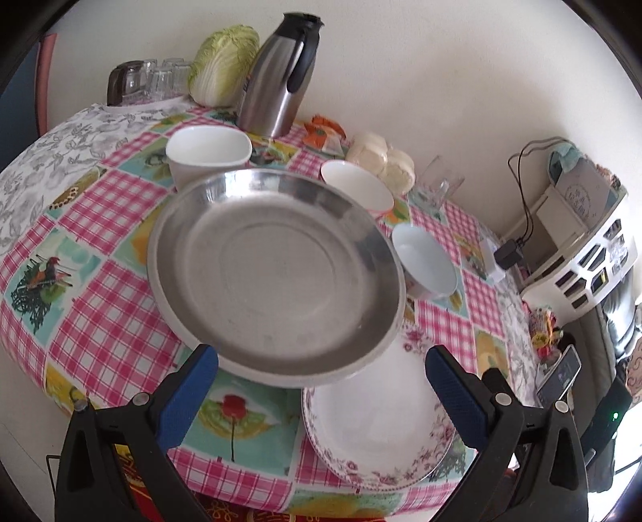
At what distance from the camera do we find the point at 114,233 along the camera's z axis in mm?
201

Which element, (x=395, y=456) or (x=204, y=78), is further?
(x=204, y=78)

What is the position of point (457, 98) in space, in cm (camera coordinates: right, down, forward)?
(35.0, -44.9, 43.2)

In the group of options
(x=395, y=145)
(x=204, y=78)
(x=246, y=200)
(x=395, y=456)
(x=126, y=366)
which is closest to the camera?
(x=126, y=366)

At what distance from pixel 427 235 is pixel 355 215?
0.128 metres

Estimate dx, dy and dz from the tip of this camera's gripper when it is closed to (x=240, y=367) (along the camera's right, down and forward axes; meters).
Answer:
(-0.046, 0.019, 0.001)

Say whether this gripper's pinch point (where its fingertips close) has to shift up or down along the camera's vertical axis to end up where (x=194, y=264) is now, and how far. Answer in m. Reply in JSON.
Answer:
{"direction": "up", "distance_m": 0.044}

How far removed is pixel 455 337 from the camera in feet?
1.022

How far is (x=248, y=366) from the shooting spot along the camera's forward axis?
0.465 feet

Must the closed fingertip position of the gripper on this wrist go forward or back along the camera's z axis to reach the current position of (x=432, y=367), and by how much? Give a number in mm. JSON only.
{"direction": "back", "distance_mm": 35}

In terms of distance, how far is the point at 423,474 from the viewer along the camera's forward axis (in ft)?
0.506

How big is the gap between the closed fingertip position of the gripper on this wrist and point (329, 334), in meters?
0.079

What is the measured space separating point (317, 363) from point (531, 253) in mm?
969

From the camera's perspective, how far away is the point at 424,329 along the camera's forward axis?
0.297 m

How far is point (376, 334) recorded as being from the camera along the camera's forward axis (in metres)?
0.192

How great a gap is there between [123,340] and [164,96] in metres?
0.558

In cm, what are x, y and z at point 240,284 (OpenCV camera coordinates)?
(-6.8, 0.7, 20.2)

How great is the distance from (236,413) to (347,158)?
44.4cm

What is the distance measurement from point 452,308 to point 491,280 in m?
0.216

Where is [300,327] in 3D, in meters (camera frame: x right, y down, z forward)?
(-0.016, 0.043, 0.202)

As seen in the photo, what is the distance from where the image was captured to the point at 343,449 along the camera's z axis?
0.171 m

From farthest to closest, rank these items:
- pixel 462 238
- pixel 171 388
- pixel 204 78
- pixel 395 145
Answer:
pixel 395 145
pixel 462 238
pixel 204 78
pixel 171 388

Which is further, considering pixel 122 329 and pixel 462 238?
pixel 462 238

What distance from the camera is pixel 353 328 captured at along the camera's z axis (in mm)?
214

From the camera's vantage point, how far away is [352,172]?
0.348 meters

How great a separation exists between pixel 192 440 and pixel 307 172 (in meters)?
0.400

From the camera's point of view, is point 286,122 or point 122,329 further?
point 286,122
